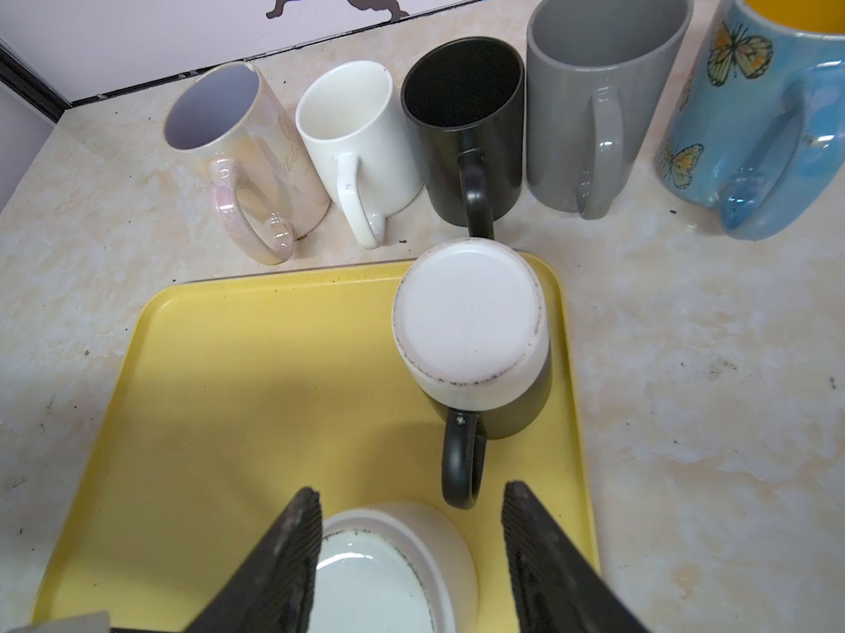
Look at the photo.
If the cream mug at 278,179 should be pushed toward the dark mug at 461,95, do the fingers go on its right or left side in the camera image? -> Left.
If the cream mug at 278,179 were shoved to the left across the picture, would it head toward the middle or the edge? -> The edge.
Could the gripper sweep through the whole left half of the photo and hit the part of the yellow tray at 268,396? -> Yes.
